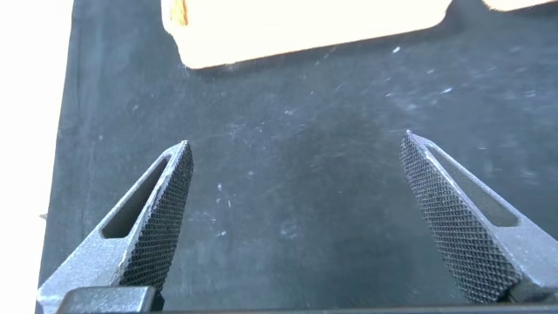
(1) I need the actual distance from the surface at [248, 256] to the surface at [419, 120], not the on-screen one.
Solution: 0.268 m.
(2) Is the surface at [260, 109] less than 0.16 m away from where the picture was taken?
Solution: No.
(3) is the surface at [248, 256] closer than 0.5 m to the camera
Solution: Yes.
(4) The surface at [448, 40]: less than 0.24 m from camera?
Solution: No.
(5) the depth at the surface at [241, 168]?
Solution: 0.345 m.
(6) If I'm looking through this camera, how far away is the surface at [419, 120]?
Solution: 0.356 m.
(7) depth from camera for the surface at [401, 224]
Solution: 0.308 m.
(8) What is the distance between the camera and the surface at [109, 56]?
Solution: 0.437 m.
